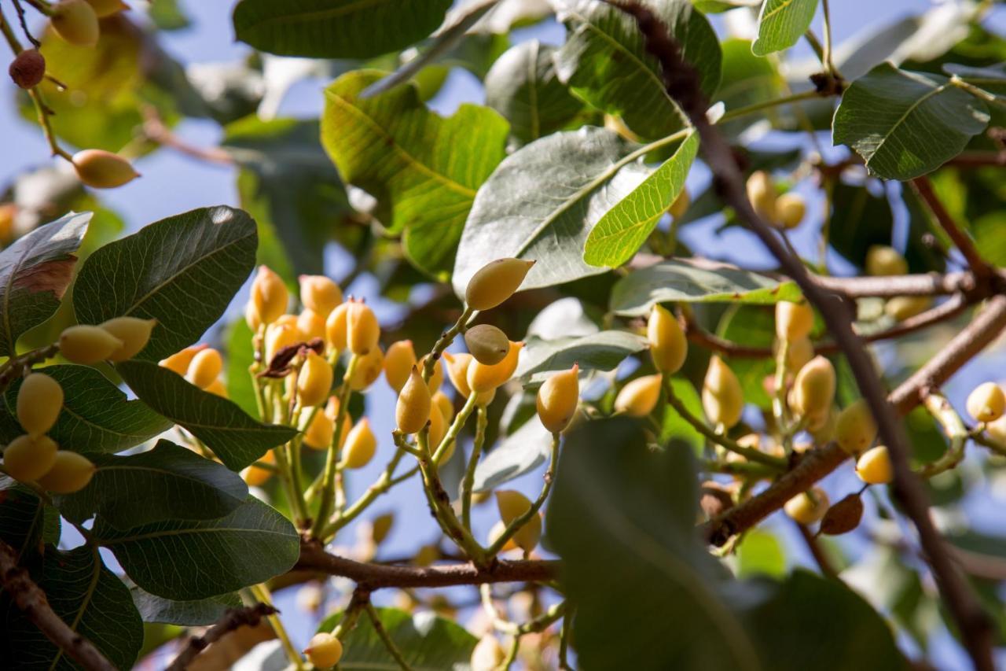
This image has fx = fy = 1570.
distance from the spot at (607,499) to the thick brown branch at pixel (424,573) is roughly 10.8 cm
Comparing the thick brown branch at pixel (424,573) and the green leaf at pixel (413,161), the more distant object is the green leaf.
Looking at the spot at (531,197) and the small red-tinged fruit at pixel (496,282), the one further back is the spot at (531,197).
The camera sees the spot at (542,94) at a depth of 53.3 cm.
From where the picture was taken, the spot at (163,285) is about 39.0 cm away.
The segment joining the small red-tinged fruit at pixel (496,282) and the green leaf at pixel (413,161) has a length of 15.1 cm.
The distance of the spot at (531,197) from the spot at (542,94) is about 10.3 cm.
